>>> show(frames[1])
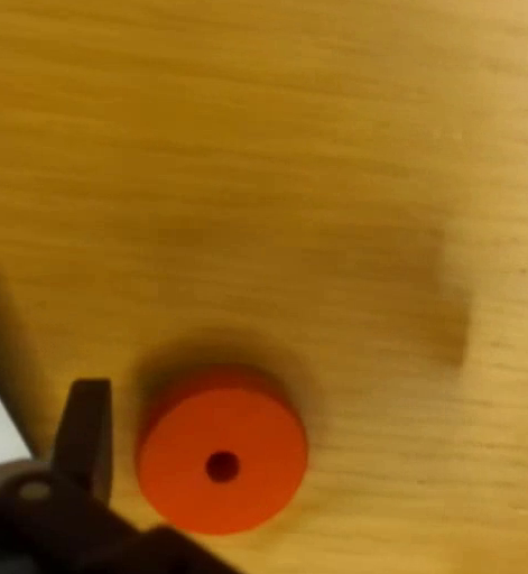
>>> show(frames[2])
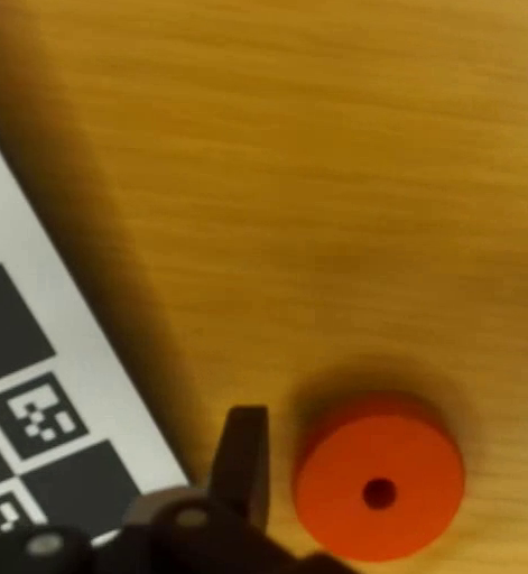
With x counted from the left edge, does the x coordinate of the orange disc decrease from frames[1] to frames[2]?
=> No
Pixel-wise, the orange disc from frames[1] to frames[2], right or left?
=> Right
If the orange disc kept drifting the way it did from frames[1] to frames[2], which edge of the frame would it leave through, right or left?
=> Right
